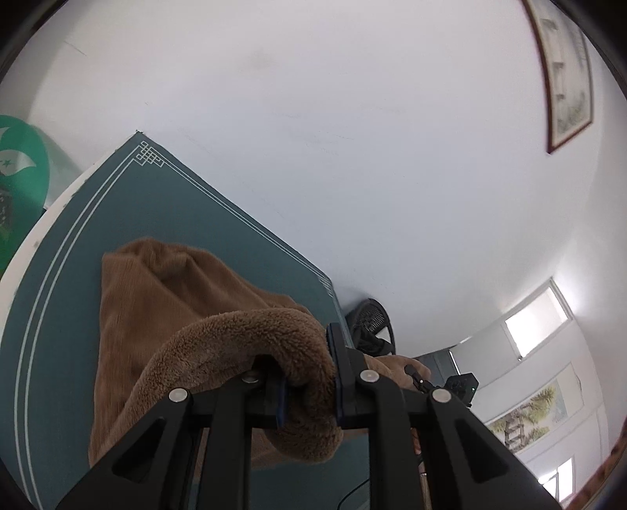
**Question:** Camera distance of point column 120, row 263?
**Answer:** 19.3 centimetres

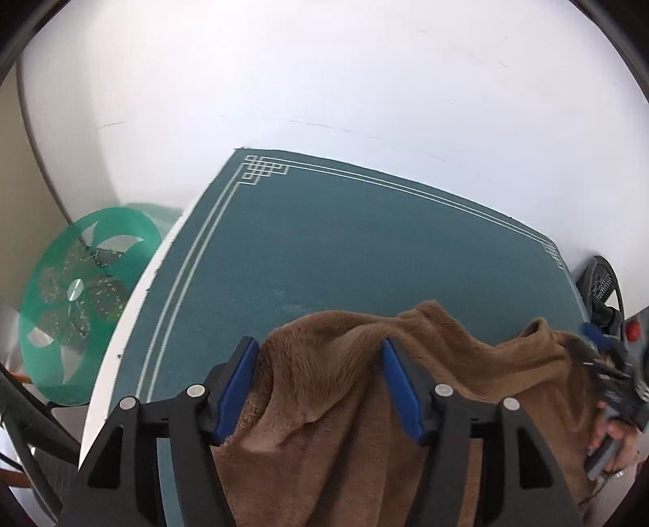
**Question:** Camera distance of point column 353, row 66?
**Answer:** 23.5 centimetres

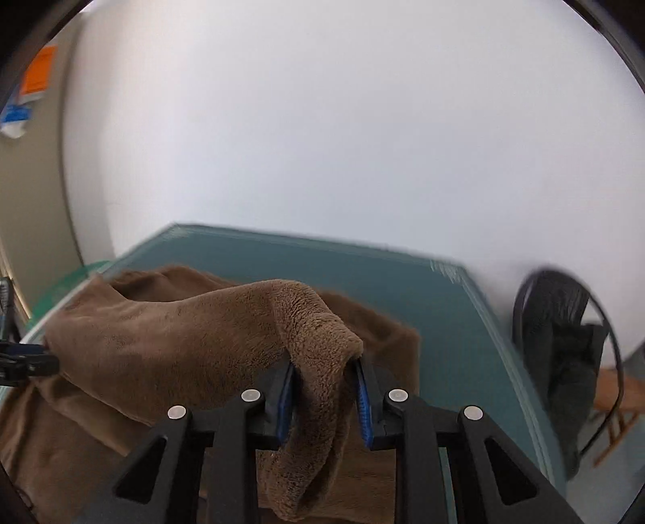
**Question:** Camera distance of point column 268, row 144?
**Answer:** 42.4 centimetres

